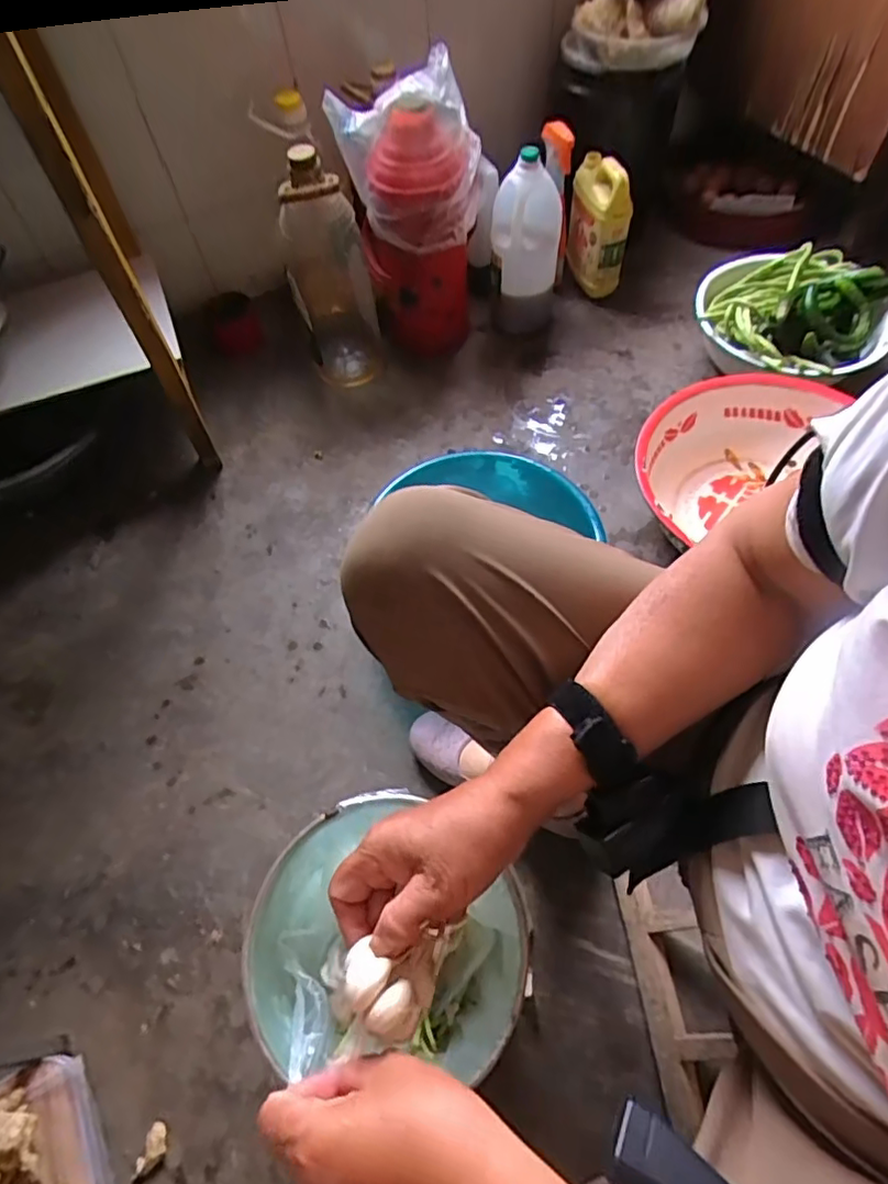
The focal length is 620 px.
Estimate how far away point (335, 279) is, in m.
0.988
